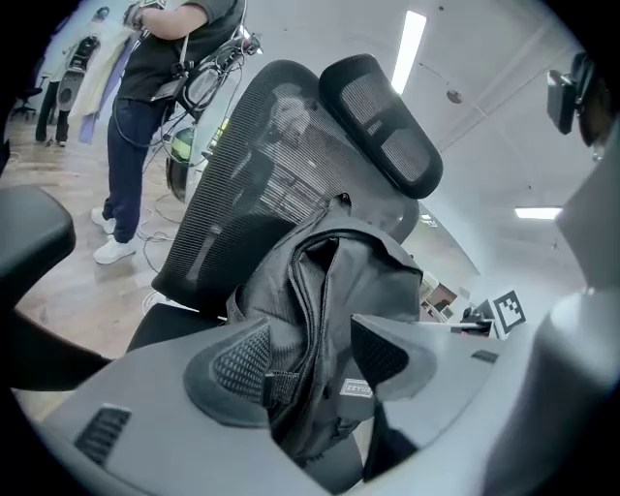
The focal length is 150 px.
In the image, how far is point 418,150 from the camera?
0.275 meters

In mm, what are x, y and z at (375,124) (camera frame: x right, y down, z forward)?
(133, -256, 238)

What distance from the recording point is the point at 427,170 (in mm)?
286

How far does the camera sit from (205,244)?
0.198 m

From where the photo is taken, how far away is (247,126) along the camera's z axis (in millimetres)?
156

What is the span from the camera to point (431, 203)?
2.432 meters

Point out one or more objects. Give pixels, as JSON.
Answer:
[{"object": "person", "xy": [164, 58]}]

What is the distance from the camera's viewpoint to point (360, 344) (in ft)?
0.300

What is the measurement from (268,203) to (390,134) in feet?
1.008

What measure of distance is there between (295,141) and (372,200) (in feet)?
0.720

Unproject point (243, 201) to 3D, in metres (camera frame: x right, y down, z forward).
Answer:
(-0.101, -0.068, 0.203)

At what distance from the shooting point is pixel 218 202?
18.3cm

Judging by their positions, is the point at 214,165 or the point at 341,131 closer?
the point at 214,165

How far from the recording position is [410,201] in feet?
1.157

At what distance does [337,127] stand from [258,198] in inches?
7.85

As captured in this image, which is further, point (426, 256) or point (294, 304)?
point (426, 256)

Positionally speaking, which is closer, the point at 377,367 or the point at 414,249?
the point at 377,367

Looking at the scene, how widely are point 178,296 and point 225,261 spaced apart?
12.6 cm
